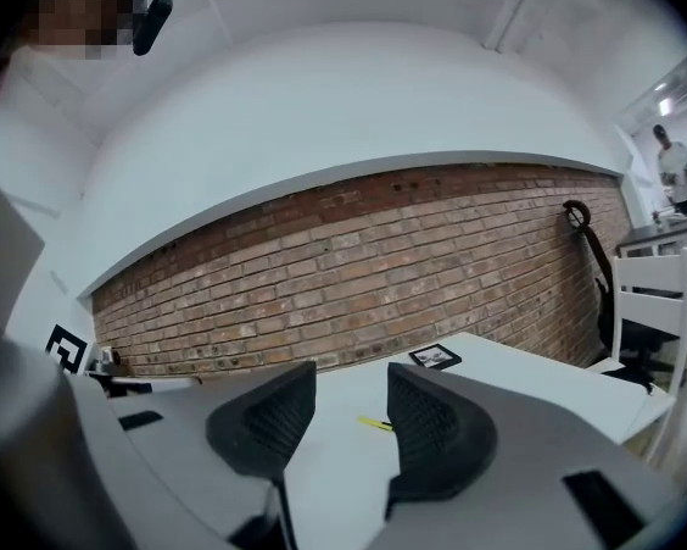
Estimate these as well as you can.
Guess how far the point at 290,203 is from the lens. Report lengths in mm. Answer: 713 mm
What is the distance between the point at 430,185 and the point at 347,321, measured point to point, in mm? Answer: 651 mm
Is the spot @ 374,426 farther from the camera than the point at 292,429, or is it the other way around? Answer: the spot @ 374,426
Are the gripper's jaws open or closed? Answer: The gripper's jaws are open.
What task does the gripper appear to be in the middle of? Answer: Reaching toward a tabletop item
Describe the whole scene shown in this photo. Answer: A gripper with black textured fingers reaches over a white table holding a thin yellow object and a black-framed item. Behind the table is a brick wall with a white wall above it. A white chair stands on the right, and a person is visible in the background at the far right.
